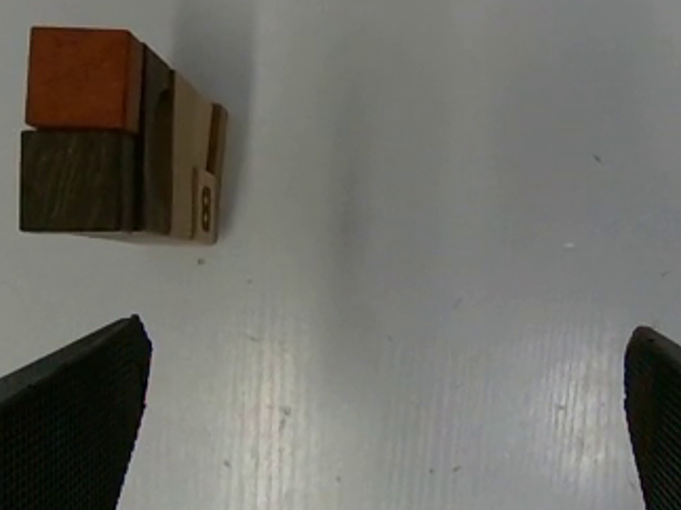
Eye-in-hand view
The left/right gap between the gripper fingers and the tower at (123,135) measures 8 cm to the left.
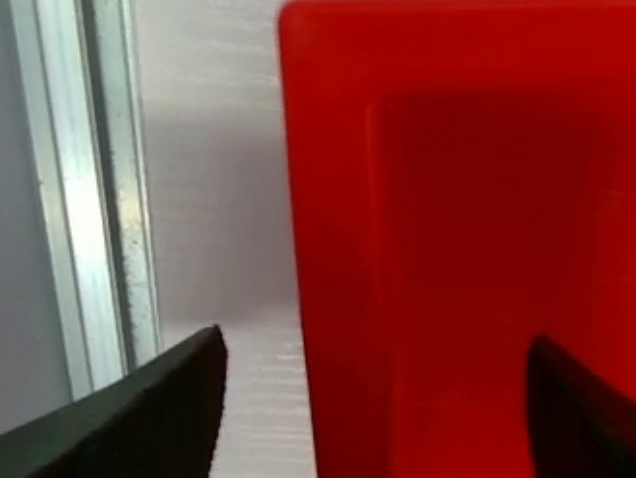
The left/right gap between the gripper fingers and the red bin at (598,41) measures 3 cm to the right.
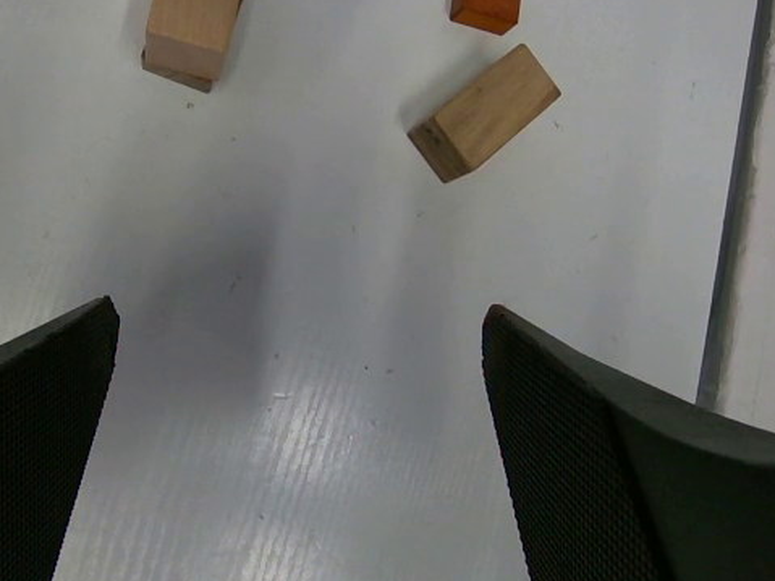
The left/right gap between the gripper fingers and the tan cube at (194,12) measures 4 cm to the left.
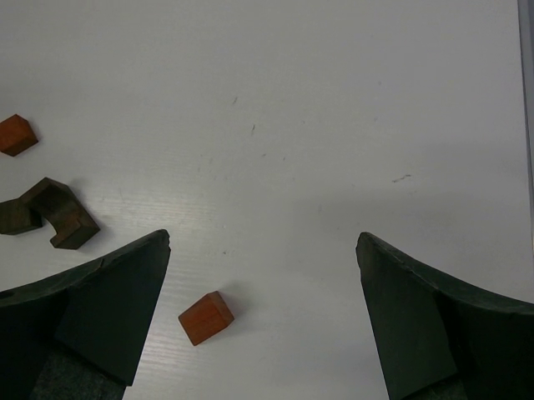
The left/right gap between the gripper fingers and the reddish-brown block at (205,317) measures 5 cm to the left.
